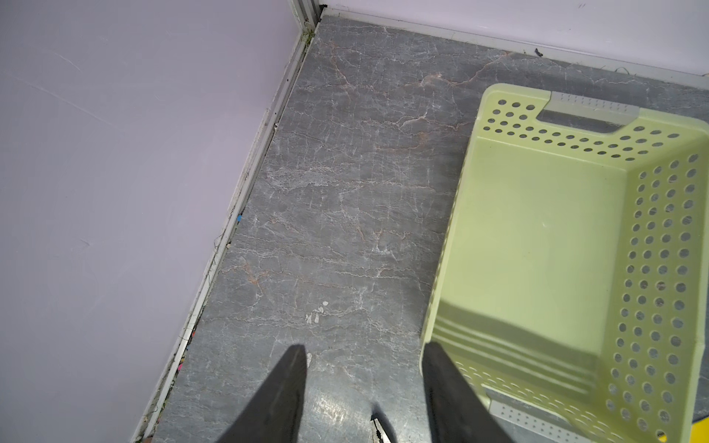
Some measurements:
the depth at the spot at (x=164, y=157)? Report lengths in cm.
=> Maybe 28.7 cm.
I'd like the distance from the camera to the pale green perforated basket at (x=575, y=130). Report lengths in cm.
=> It's roughly 28.2 cm from the lens.
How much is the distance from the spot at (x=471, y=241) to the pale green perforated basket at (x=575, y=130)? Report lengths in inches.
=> approx 6.4 in
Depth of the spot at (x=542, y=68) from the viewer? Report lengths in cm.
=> The depth is 35.2 cm.
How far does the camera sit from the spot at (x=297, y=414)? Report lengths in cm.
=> I'd say 8.7 cm.
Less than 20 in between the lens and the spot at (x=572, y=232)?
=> Yes.
